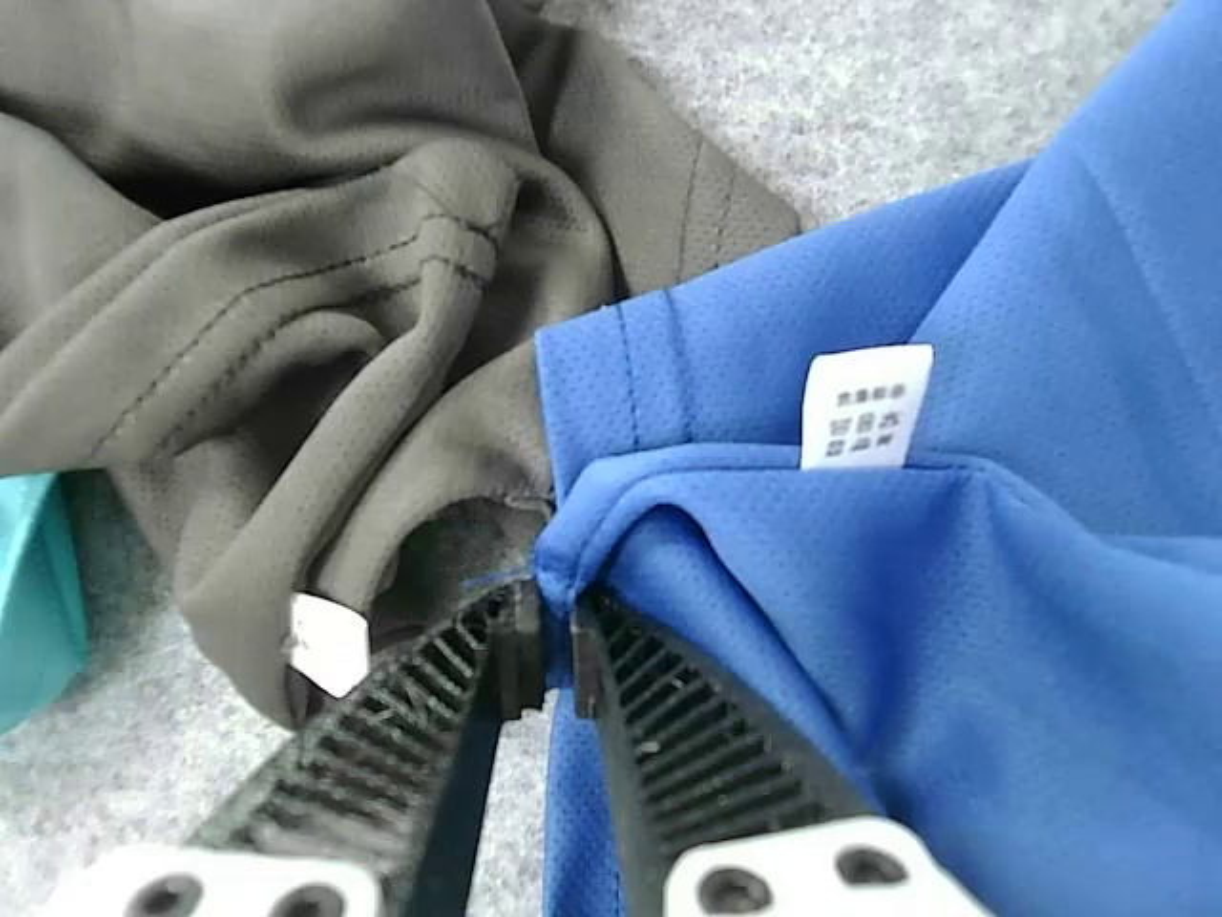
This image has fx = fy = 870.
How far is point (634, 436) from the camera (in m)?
0.111
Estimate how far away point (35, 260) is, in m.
0.121
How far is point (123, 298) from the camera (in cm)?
11.3
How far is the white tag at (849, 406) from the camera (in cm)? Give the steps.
True size: about 1.4 cm
Edges: (802, 406), (921, 406)
Size in the image = 921 - 802 = 119 px
Distance from the camera = focal length * true size / size in the image = 870 * 1.4 / 119 = 10.2 cm
